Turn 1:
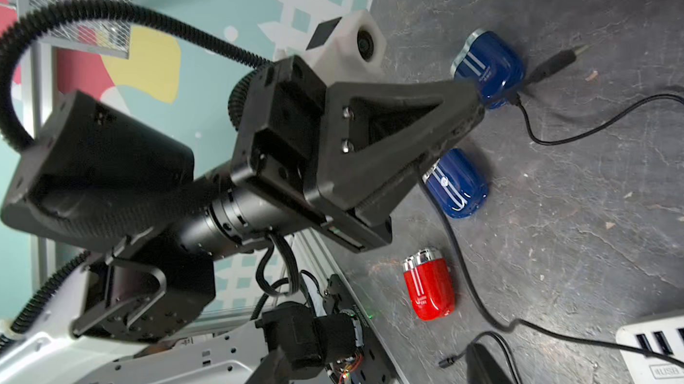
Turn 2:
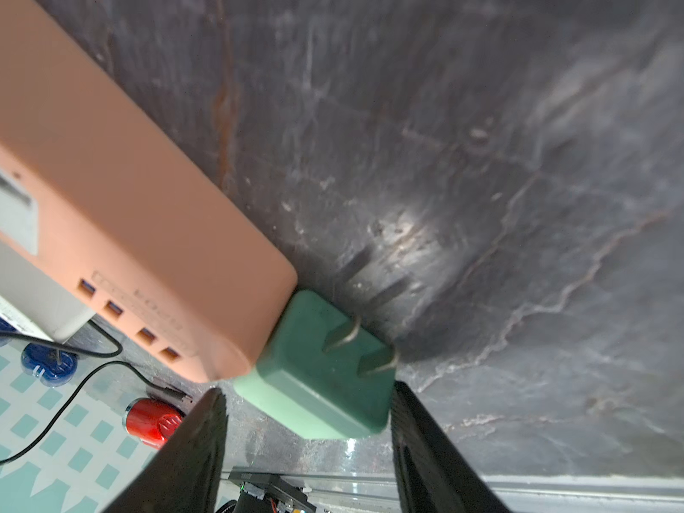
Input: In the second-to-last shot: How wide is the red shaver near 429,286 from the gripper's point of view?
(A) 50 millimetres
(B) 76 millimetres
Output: A
